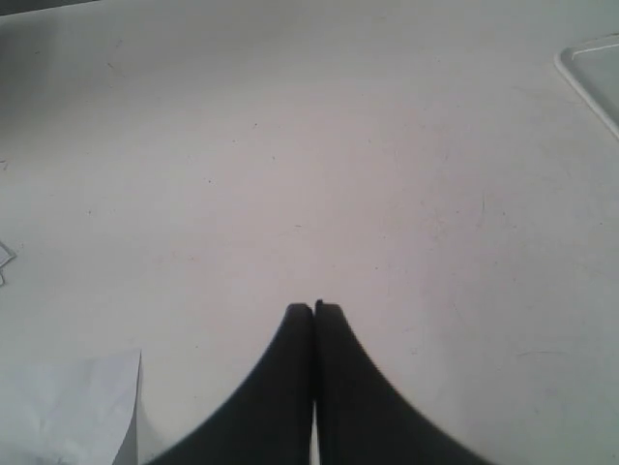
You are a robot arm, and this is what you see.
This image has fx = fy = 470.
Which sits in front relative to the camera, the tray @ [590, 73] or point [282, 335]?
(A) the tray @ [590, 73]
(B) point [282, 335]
(B) point [282, 335]
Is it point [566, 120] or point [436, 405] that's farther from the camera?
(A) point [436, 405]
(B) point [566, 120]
(B) point [566, 120]
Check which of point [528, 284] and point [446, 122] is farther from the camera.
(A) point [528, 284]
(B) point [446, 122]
(B) point [446, 122]
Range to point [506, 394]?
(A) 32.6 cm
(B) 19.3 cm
(A) 32.6 cm
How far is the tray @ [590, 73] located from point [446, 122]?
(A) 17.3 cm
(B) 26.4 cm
(A) 17.3 cm
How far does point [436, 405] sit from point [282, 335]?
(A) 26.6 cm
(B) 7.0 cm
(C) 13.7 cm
(A) 26.6 cm
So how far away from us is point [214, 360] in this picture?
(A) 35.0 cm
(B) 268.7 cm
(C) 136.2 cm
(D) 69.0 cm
(A) 35.0 cm
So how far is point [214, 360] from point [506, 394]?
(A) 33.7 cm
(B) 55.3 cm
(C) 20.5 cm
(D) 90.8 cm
(C) 20.5 cm
